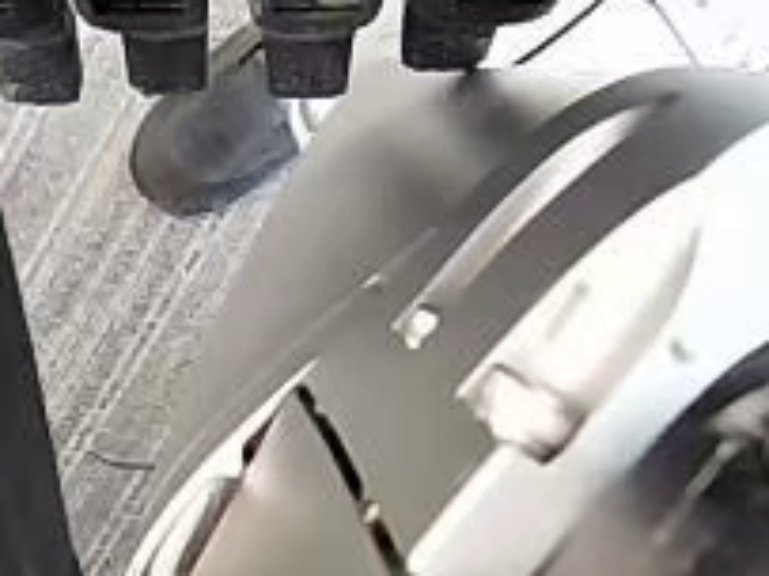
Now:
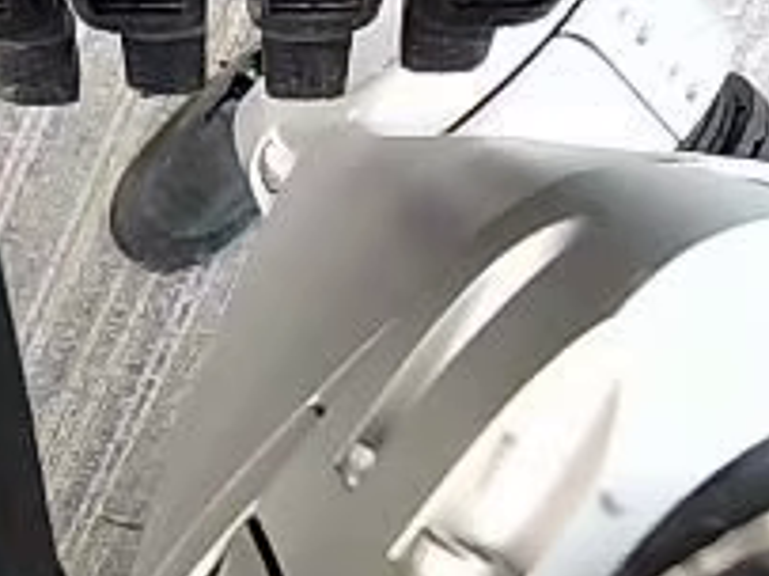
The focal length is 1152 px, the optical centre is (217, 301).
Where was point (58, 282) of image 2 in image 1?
[71, 214]
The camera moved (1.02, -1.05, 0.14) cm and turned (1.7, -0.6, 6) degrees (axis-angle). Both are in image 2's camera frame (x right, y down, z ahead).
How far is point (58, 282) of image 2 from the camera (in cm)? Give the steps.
Same point in image 1: (71, 214)
Lens distortion: small
Corrected for the turn = (71, 214) rotated by (-1.7, 0.6, -6) degrees = (77, 263)
Disparity in x = 77 − 58 = 19 px
Pixels from centre = 77 − 217 = -140 px
Depth = (focal length × move right − pixels from centre × move ahead) / disparity = (1152 × 1.02 − (-140) × 0.14) / 19 = (1175.04 − (-19.6)) / 19 = 1194.64 / 19 = 62.9 cm
